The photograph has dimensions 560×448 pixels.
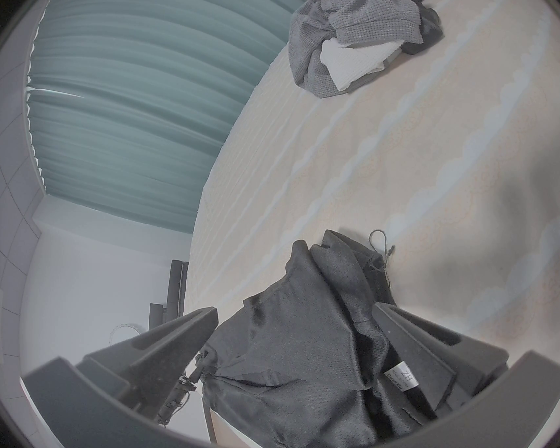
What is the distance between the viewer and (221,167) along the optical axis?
86.2 centimetres

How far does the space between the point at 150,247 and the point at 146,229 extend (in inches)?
11.04

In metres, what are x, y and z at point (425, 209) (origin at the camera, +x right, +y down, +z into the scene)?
(0.099, -0.010, 0.092)

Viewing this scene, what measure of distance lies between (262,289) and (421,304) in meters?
0.196

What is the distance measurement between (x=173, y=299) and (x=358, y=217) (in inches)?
98.25

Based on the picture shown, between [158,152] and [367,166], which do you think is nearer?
[367,166]

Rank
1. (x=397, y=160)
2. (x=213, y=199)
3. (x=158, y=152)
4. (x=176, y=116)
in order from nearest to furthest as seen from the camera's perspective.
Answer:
(x=397, y=160), (x=213, y=199), (x=176, y=116), (x=158, y=152)

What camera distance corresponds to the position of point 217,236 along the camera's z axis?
0.529 meters

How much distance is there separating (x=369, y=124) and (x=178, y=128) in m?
1.640

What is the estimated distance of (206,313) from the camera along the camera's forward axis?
8.1 cm

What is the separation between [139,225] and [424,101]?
289.3 cm

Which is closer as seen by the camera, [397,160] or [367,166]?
[397,160]

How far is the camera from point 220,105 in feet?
3.804

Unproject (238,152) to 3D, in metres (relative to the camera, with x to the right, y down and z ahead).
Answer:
(-0.156, -0.264, 0.596)

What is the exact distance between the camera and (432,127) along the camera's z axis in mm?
91

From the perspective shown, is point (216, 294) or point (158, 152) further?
point (158, 152)

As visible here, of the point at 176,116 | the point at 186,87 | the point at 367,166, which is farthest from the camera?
the point at 176,116

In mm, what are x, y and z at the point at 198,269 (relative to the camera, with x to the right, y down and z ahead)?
(-368, 204, 710)

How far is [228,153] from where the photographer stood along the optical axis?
78.3 centimetres

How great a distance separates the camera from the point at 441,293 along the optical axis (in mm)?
72

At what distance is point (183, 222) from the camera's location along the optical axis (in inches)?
88.19

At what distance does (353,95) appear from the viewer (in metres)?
0.172
